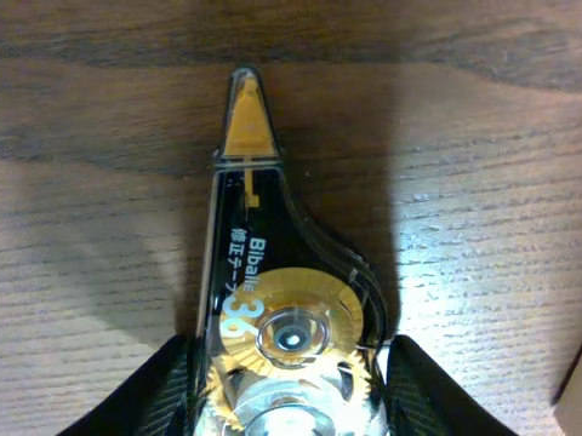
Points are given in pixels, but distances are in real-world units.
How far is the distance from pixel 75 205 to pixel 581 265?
10.9cm

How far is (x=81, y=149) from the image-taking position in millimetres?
69

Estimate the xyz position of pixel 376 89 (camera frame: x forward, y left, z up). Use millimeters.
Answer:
(66, -14, 22)

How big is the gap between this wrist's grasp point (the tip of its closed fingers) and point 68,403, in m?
0.060

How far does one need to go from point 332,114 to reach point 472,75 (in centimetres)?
2.4

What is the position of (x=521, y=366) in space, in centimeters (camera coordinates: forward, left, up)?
(10.6, -6.2, -4.0)

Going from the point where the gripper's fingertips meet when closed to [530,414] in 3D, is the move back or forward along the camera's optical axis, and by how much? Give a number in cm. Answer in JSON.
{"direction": "forward", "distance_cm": 2.3}

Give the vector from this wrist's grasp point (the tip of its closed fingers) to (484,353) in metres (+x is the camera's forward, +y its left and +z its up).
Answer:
(0.007, -0.052, -0.001)

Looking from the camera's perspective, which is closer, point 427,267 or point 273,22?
point 273,22

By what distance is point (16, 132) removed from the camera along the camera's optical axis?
67 mm

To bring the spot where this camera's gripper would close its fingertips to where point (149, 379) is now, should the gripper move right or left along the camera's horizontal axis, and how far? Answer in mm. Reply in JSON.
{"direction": "left", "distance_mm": 22}

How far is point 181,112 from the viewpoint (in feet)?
0.218

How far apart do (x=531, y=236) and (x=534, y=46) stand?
39 millimetres

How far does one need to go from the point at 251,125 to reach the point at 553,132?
56 millimetres

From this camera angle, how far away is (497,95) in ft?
0.224

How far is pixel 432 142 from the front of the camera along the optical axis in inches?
2.83

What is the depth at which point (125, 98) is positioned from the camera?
6.5 centimetres

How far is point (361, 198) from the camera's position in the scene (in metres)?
0.077

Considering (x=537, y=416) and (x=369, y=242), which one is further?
(x=537, y=416)

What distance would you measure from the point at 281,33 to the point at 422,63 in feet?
0.077

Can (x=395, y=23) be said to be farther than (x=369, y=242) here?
No

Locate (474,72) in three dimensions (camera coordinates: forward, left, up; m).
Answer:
(0.066, -0.031, 0.025)

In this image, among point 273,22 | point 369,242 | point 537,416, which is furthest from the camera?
point 537,416

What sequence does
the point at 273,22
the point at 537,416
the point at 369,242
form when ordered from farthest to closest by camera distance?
the point at 537,416
the point at 369,242
the point at 273,22

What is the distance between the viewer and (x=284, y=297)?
7.2cm

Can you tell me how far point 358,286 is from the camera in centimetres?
7.5
